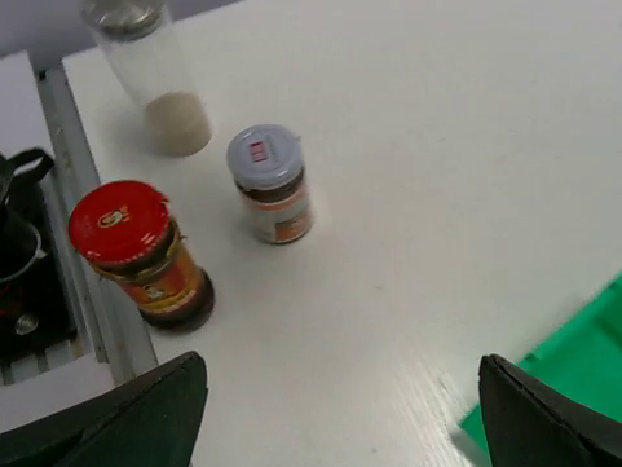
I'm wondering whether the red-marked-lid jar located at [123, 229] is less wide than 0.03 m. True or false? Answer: false
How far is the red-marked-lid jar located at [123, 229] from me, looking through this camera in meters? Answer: ~0.333 m
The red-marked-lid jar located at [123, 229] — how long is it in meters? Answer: ~0.138 m
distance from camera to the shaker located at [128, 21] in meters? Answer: ~0.400 m
